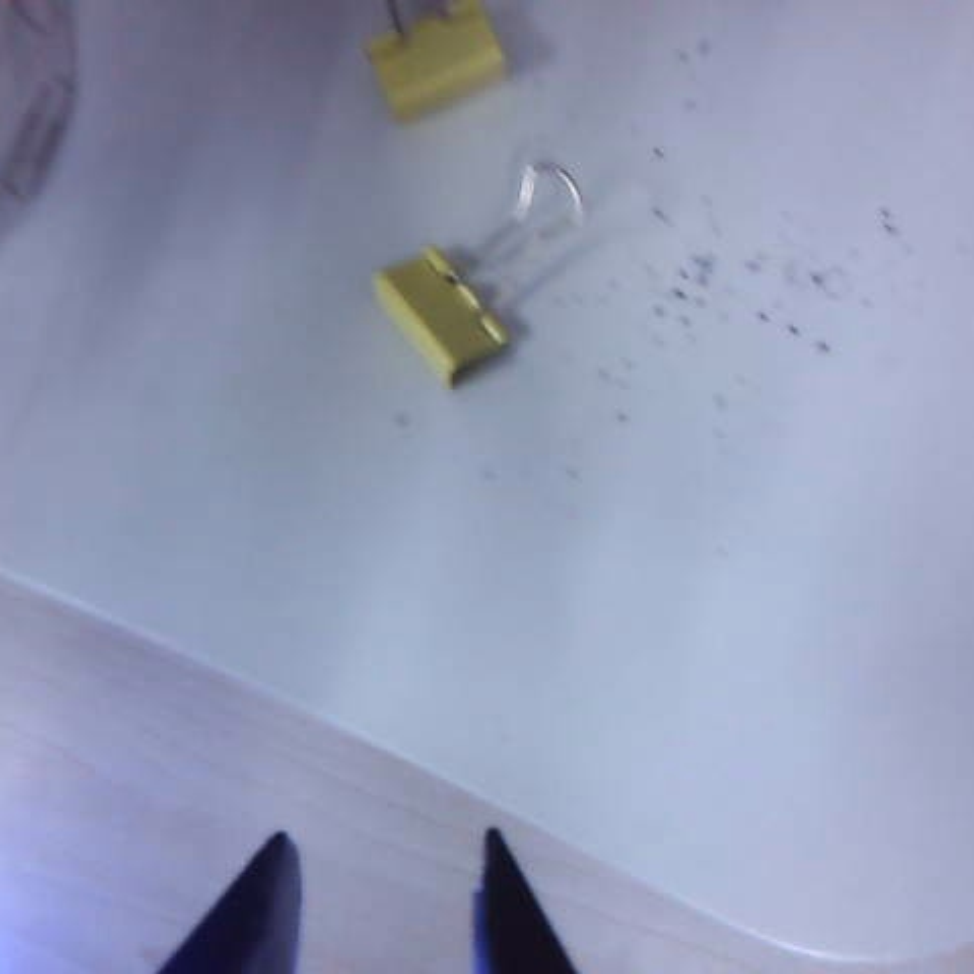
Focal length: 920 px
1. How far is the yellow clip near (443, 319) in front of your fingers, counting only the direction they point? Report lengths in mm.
about 116 millimetres
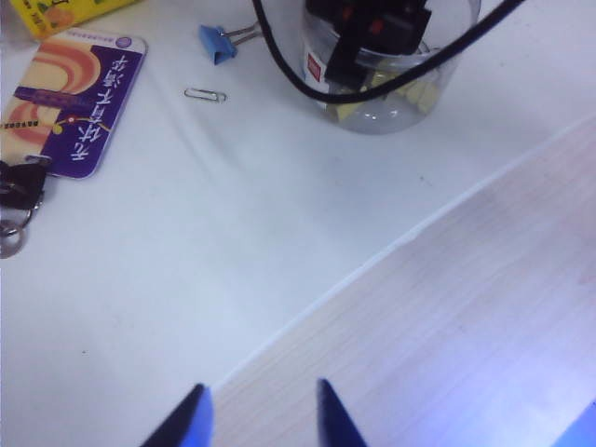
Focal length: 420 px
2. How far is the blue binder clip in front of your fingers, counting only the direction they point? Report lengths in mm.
about 246 millimetres
